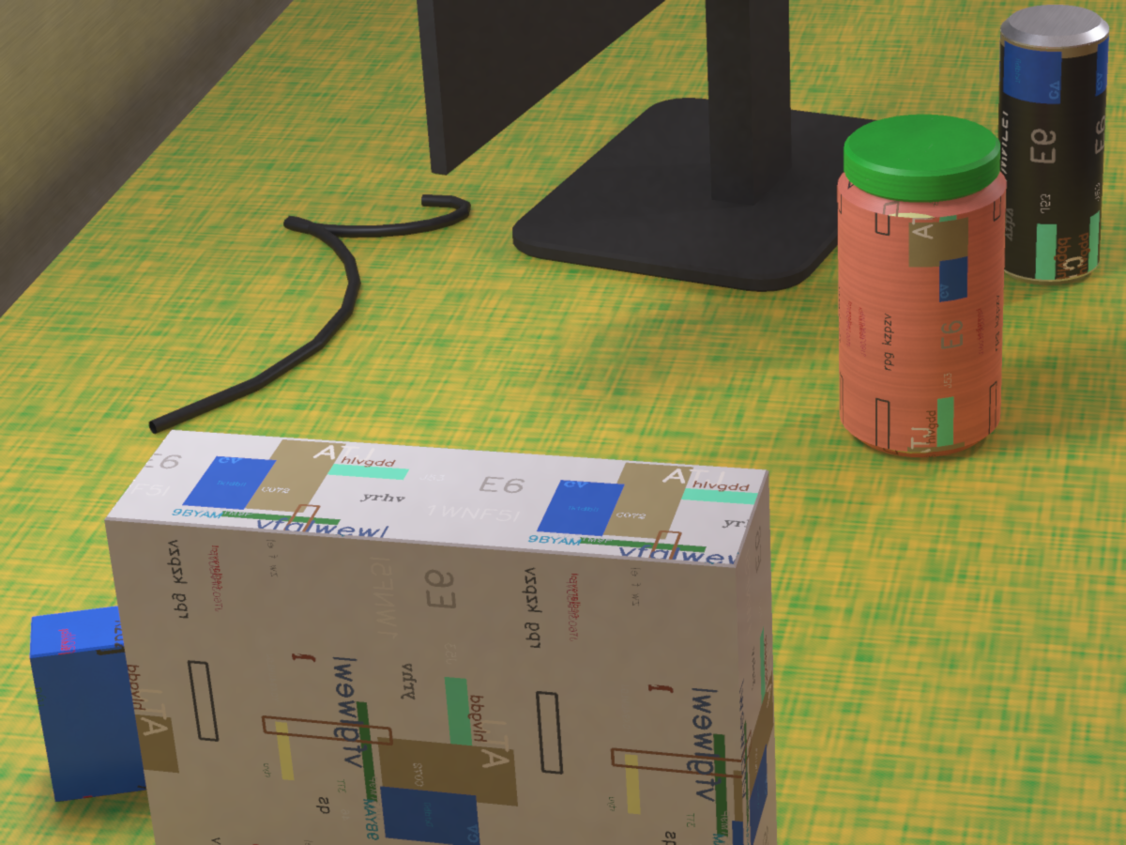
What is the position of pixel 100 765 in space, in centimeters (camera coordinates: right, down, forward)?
(-17.5, 13.0, 102.2)

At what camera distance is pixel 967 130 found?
1.193m

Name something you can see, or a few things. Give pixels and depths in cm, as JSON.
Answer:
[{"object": "can", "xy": [1053, 141], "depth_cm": 133.3}, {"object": "monitor", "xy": [661, 158], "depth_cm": 152.3}]

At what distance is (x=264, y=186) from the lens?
154.5 cm

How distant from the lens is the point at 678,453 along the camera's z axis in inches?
48.83

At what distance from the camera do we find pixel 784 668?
1079 millimetres

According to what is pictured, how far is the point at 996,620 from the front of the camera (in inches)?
43.39

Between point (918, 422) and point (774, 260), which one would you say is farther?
point (774, 260)

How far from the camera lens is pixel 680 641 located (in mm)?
864

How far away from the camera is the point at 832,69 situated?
165.8 cm

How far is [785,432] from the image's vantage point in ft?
4.110

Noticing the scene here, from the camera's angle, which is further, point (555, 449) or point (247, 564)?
point (555, 449)

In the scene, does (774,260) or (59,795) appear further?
(774,260)

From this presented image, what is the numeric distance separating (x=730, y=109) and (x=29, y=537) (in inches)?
18.00

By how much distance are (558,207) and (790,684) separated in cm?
46.8

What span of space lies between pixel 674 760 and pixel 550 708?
44 millimetres

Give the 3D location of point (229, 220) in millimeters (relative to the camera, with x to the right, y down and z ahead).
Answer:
(-186, -113, 1505)

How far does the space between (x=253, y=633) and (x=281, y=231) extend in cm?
61.3
